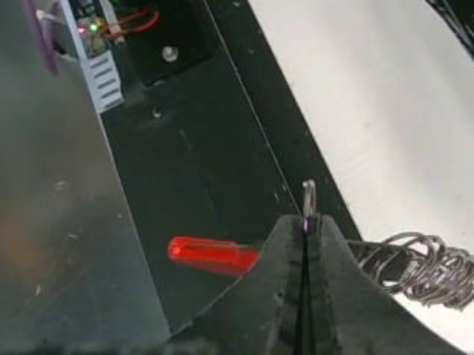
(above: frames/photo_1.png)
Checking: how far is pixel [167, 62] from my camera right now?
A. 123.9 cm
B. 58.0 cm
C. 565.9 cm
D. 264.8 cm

B

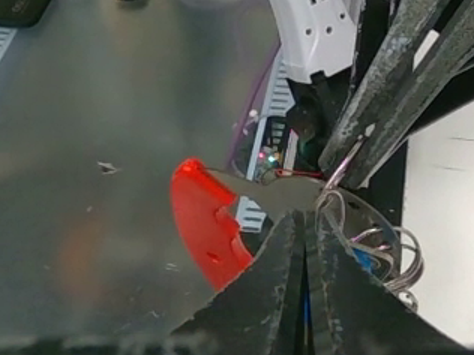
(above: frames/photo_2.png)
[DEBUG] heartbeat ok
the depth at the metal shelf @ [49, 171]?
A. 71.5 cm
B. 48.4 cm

A

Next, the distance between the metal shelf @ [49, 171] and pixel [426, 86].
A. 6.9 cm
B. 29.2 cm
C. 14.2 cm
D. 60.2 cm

D

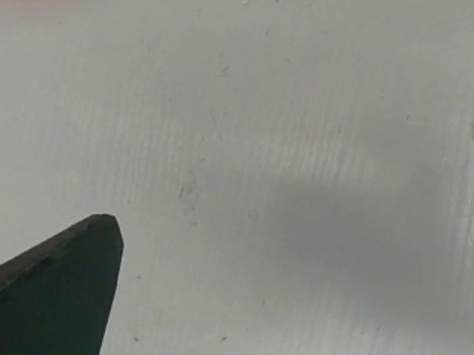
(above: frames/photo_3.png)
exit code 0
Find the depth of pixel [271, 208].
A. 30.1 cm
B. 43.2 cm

A

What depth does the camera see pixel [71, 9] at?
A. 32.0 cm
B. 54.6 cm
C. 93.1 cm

A

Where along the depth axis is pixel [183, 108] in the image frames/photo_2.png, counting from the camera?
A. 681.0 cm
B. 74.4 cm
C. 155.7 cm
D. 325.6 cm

B

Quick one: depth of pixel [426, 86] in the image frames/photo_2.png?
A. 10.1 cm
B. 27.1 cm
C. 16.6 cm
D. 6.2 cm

C

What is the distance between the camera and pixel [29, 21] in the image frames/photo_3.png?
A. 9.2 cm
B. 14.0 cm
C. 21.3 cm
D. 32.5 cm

D

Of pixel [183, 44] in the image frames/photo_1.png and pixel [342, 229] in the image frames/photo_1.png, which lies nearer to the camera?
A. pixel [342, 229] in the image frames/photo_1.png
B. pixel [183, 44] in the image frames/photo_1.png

A

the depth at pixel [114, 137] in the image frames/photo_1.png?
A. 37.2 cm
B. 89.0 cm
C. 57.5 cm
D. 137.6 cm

C

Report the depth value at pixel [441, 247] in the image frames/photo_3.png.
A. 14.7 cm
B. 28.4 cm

B

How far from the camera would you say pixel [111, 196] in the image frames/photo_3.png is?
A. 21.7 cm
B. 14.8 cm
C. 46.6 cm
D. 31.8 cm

D

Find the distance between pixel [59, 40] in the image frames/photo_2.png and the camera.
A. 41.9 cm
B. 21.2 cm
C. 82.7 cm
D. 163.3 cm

C

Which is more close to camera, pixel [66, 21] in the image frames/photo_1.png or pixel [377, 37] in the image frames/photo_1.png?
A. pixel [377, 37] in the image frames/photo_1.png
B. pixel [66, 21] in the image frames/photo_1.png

A

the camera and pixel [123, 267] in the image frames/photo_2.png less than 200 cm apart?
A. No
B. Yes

B

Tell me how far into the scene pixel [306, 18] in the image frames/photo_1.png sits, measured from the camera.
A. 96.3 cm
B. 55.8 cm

B

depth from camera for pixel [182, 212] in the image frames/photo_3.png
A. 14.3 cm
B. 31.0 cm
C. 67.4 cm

B

